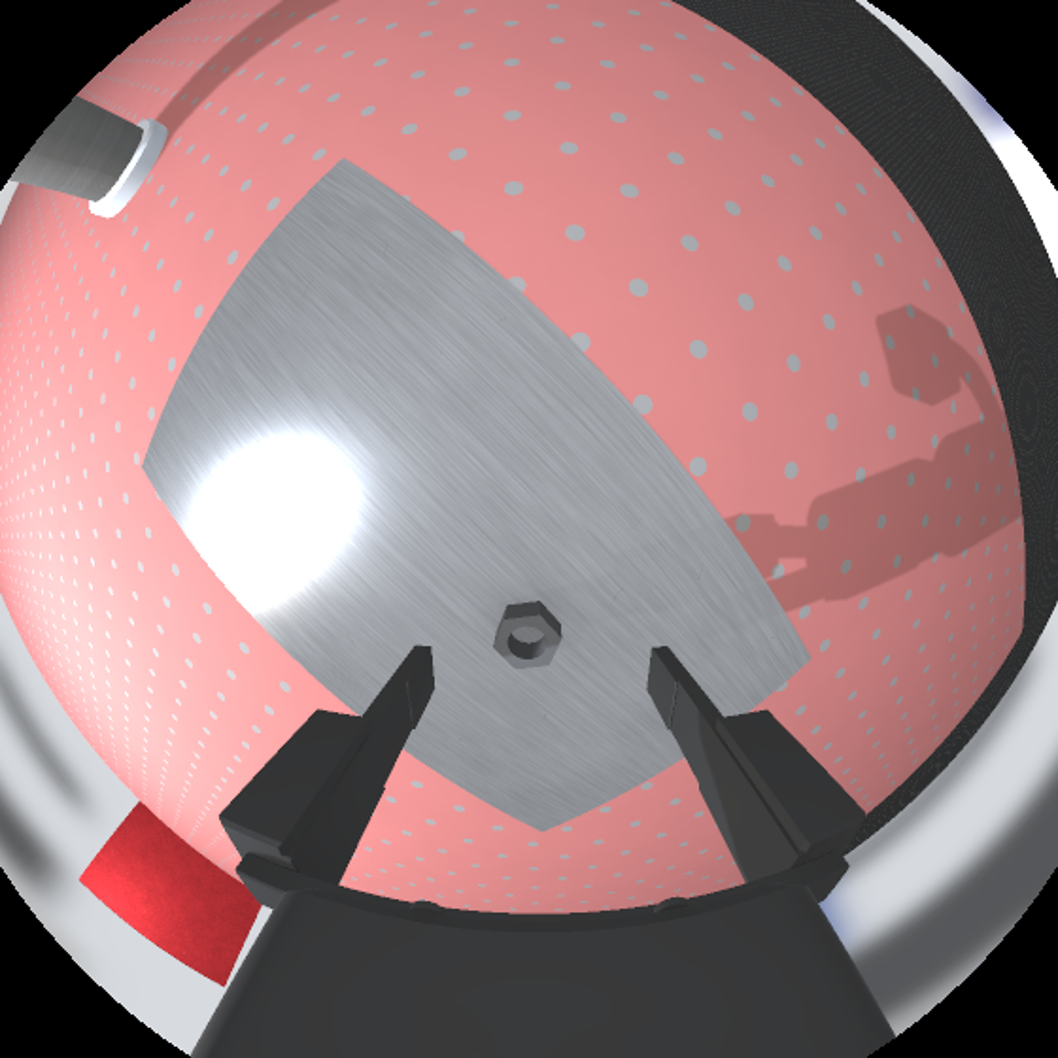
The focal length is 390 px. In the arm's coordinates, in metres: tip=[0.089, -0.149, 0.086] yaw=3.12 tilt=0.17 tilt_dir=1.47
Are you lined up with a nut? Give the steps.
Nut: pixel (528, 650)
Where the gripper would land: (541, 631)
Gap right in the picture ≈ -0.006 m
Gap up in the picture ≈ -0.006 m
Picture right, in the arm's axes = (cos(yaw), sin(yaw)) = (cos(3.12), sin(3.12)) = (-1.000, 0.022)
Picture up, in the arm's axes = (-sin(yaw), cos(yaw)) = (-0.022, -1.000)
Move = gap right × picture right + gap up × picture up = -0.006 × (-1.000, 0.022) + (-0.006) × (-0.022, -1.000) = (0.006, 0.006) m
New position = tip + move = (0.089, -0.149) + (0.006, 0.006) = (0.095, -0.143) m
Distance to move = √(0.006² + 0.006²) = 0.008 m
Lined up (within 0.02 m)? 0.008 < 0.02, so yes
